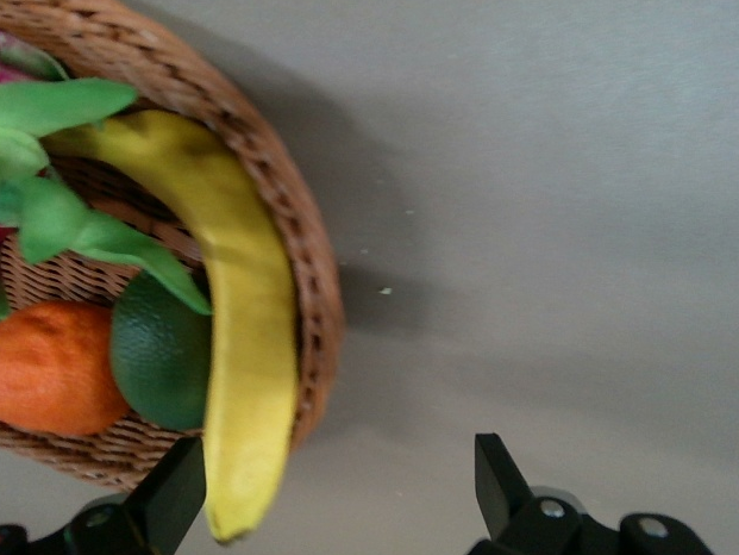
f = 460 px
Nearer to camera: the spot at [432, 366], or the spot at [386, 154]?
=> The spot at [386, 154].
From where the camera sits, does the spot at [405, 47] lie nearer than the spot at [663, 424]?
=> Yep.
camera to the spot at [339, 29] distance pls
(in cm)
=> 21.4 centimetres.
Camera-to-spot at [473, 29] range, in cm?
=> 20.5 centimetres.
depth from camera for the spot at [612, 226]
(in cm)
=> 22.5 centimetres.
I want to know how far the spot at [473, 29] is from the spot at [612, 226]. (in cm)
=> 11.5 centimetres.
